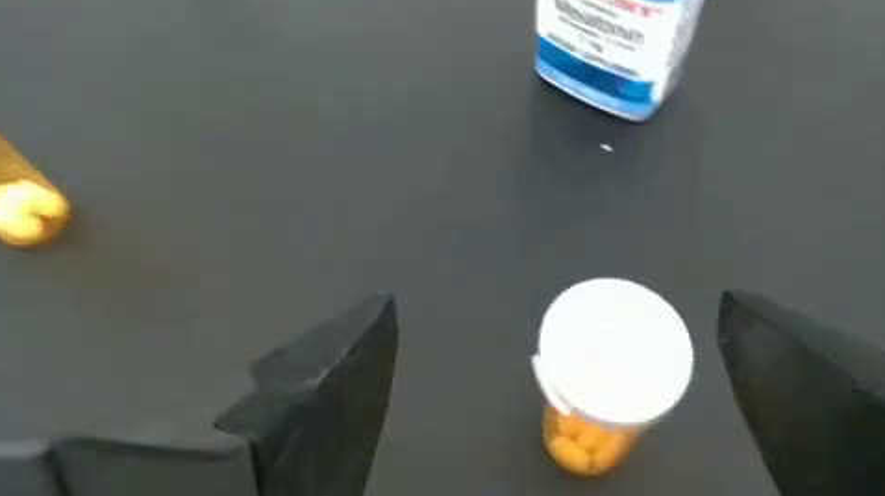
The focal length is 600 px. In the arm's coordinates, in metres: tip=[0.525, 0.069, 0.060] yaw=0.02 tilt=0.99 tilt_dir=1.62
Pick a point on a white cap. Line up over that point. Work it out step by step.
White cap: pixel (611, 378)
Going straight down, the gripper lands at: (556, 314)
Gap right in the image: about 0.009 m
Gap up in the image: about -0.011 m
Image right, in the arm's axes = (cos(yaw), sin(yaw)) = (cos(0.02), sin(0.02)) = (1.000, 0.020)
Image up, in the arm's axes = (-sin(yaw), cos(yaw)) = (-0.020, 1.000)
Move = gap right * image right + gap up * image up = 0.009 * (1.000, 0.020) + (-0.011) * (-0.020, 1.000) = (0.009, -0.011) m
Goal = tip + move = (0.525, 0.069) + (0.009, -0.011) = (0.534, 0.058) m
Distance to move = sqrt(0.009^2 + (-0.011)^2) = 0.014 m
Lined up to begin with (within 0.02 m)? 0.014 < 0.02, so yes
